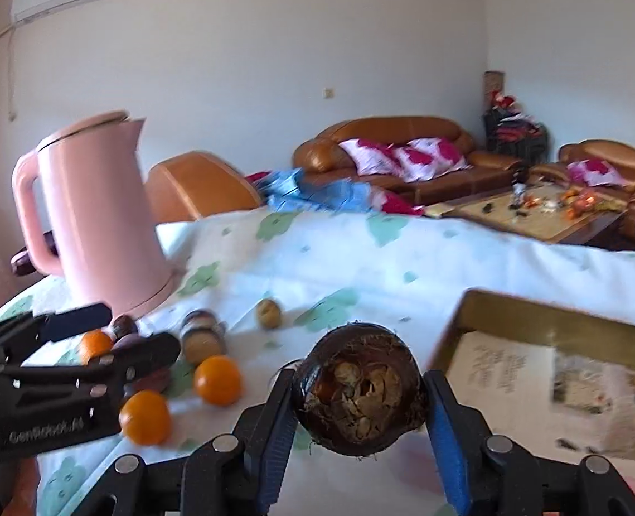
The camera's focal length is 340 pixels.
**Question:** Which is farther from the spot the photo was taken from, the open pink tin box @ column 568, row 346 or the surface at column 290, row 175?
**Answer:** The surface at column 290, row 175, by depth.

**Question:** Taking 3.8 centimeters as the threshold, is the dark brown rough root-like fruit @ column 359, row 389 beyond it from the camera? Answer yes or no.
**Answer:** Yes.

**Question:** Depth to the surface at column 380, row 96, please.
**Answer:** It's roughly 303 centimeters from the lens.

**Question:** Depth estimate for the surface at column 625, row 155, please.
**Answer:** Approximately 233 centimeters.

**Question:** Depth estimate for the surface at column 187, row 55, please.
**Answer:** 207 centimeters or so.

